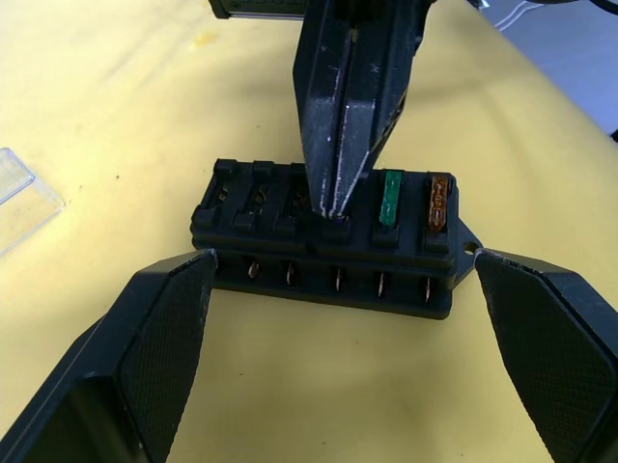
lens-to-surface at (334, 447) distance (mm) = 113
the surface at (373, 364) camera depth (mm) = 127
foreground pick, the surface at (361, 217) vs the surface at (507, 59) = surface at (361, 217)
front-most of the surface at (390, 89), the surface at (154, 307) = surface at (154, 307)
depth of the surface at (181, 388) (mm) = 77
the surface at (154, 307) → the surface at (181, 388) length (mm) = 21
